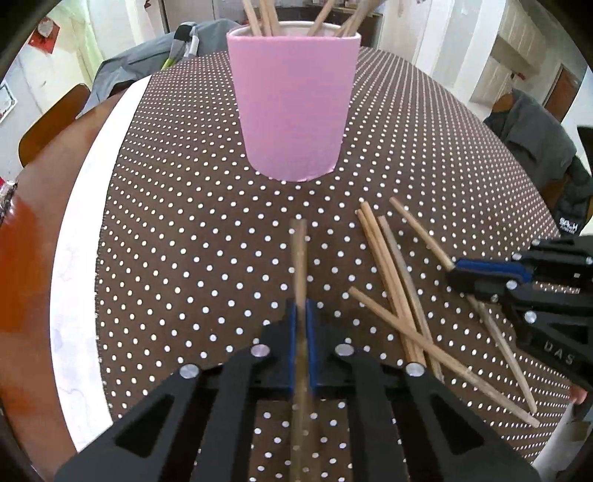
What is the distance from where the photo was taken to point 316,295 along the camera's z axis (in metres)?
0.14

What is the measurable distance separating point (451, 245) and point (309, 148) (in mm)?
135

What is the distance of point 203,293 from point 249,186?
3.50 inches

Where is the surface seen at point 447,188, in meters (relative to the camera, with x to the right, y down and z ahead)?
(0.144, -0.058, 0.183)

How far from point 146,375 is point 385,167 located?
0.827ft

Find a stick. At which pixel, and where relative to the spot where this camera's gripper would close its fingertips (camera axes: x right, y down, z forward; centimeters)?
(298, 260), offset (0.0, -2.7, 1.4)

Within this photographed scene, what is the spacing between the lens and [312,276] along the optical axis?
0.469 ft

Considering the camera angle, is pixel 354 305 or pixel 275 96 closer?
pixel 275 96

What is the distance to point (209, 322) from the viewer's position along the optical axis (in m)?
0.13

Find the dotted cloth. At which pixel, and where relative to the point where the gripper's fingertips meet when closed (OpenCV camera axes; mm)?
(167, 240), offset (-98, -40, 19)

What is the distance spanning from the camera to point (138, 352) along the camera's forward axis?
114mm

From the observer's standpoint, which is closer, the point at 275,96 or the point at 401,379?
the point at 401,379

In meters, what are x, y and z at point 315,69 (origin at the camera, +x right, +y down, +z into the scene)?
(0.009, -0.095, 0.094)

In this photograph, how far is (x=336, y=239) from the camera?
0.507 feet

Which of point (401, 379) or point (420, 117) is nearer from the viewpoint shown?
point (401, 379)

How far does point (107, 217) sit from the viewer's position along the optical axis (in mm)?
158

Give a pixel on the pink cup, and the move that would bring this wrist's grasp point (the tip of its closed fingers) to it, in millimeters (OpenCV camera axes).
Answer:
(292, 103), offset (-3, -119, -16)

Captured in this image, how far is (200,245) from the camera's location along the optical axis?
0.15m

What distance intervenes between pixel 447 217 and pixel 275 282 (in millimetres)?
155

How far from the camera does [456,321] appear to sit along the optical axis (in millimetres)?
129
